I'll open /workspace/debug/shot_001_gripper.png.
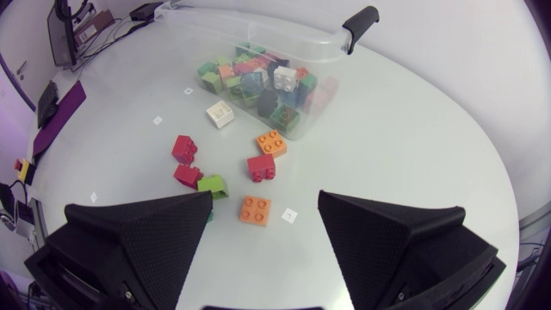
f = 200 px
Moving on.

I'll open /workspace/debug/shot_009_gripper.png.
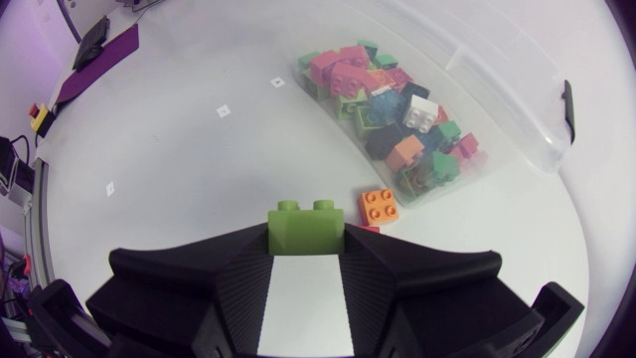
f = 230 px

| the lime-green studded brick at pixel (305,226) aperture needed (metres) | 0.019 |
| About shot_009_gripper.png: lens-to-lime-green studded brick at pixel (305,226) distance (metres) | 0.090 |
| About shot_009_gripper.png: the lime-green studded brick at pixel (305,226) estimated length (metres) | 0.032 |
